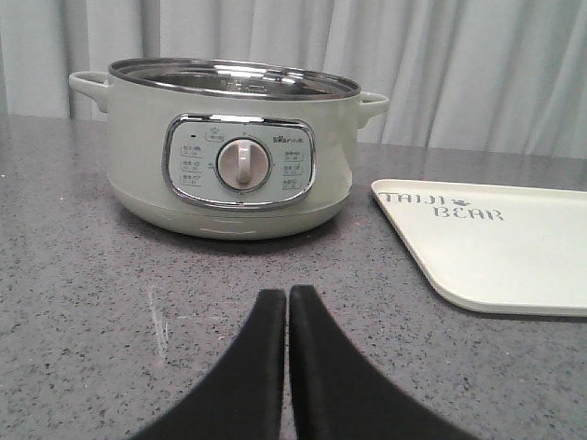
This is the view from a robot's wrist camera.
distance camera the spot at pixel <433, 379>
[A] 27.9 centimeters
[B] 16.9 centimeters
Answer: [A]
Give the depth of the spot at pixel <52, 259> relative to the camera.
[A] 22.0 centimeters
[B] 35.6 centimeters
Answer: [B]
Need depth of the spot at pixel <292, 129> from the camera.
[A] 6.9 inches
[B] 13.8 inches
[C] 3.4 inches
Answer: [B]
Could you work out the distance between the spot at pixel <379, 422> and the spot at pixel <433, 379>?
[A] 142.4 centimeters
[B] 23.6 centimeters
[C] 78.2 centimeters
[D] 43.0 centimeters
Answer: [B]
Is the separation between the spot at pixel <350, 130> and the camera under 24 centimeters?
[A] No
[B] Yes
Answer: [A]
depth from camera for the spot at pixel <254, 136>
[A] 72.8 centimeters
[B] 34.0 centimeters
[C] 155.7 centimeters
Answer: [B]
